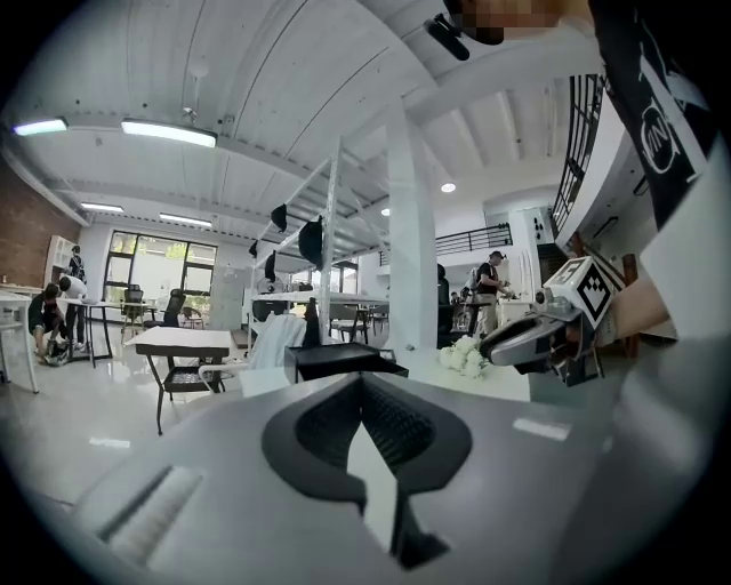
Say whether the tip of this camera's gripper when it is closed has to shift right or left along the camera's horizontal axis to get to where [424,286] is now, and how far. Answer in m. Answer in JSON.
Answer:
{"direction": "right", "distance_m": 0.350}

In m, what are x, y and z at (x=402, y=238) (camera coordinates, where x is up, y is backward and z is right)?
(0.317, -1.031, 0.255)

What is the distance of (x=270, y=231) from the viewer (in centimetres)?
203.9

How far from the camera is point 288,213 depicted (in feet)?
5.356

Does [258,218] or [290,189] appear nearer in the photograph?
[290,189]

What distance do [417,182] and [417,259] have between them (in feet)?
1.825

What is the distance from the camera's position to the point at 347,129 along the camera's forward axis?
5.282 ft

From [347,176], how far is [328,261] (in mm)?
765

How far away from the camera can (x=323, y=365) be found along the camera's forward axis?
0.406 m

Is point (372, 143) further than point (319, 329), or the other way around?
point (372, 143)

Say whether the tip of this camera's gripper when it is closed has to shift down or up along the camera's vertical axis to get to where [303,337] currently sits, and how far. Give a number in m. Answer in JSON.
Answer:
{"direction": "down", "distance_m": 0.154}

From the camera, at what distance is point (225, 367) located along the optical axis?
0.829 metres

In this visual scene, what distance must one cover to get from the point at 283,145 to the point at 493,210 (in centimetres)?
672.9

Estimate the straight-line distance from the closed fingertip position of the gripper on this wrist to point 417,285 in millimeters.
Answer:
877

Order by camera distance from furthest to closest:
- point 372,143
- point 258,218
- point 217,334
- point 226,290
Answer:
point 226,290 > point 258,218 > point 372,143 > point 217,334

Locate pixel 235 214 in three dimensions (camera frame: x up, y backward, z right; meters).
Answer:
(1.702, -3.217, -2.853)

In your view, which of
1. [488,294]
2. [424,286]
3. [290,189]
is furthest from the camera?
[290,189]

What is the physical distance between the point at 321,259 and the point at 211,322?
5.155 meters

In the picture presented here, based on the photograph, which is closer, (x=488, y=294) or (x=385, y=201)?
(x=385, y=201)

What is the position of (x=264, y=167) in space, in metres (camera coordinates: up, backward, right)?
(1.904, -2.145, -1.517)

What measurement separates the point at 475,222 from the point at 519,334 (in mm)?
7208

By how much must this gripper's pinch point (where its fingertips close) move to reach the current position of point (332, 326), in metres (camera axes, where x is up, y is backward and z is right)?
(-0.407, -1.972, -0.363)

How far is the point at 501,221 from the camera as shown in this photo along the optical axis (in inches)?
198.18

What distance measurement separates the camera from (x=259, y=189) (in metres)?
2.668

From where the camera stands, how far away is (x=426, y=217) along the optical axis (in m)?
1.049

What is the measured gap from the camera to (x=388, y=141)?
1.203 meters

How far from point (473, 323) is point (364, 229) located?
1.325 m
